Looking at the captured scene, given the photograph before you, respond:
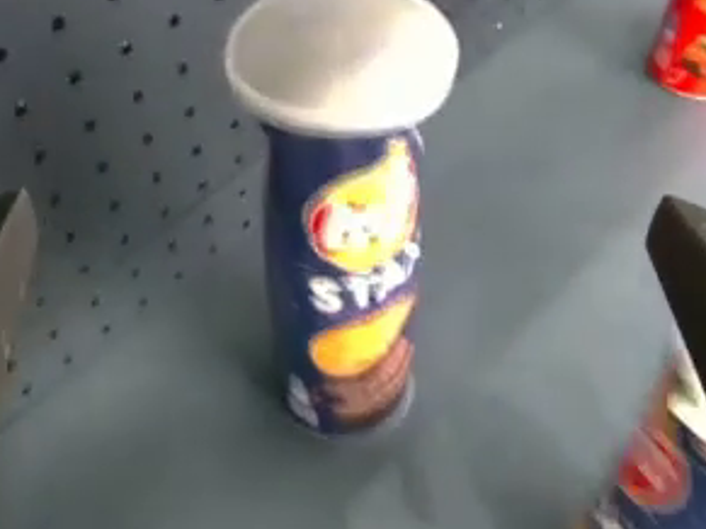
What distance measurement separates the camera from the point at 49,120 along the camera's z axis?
1.053ft

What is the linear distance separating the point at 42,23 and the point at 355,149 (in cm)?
14.4

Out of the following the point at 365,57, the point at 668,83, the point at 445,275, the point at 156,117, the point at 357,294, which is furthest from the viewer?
the point at 668,83

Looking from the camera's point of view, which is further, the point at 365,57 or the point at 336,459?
the point at 336,459

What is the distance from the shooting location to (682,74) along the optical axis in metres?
0.525

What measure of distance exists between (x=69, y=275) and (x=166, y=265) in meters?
0.061

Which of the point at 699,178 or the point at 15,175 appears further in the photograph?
the point at 699,178

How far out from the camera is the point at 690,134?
20.48 inches

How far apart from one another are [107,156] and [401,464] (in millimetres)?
198

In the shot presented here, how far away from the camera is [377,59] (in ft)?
0.798

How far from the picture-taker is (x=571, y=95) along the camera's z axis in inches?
21.61

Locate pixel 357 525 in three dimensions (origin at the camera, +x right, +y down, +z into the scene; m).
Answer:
(0.001, 0.117, 0.355)

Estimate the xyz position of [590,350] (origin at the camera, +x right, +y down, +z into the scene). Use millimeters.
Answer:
(119, 44, 411)

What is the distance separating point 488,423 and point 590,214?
0.156 meters

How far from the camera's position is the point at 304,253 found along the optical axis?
274 mm

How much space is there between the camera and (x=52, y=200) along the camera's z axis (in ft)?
1.128

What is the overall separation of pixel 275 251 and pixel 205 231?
0.156 metres

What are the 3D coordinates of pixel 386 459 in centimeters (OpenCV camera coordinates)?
(1.5, 9.2, 37.3)

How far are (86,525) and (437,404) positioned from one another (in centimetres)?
17.6

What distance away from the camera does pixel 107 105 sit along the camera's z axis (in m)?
0.339

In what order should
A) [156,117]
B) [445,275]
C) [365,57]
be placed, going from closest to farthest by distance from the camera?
[365,57]
[156,117]
[445,275]

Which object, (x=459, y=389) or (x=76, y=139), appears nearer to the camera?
(x=76, y=139)

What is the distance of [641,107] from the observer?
0.537 metres
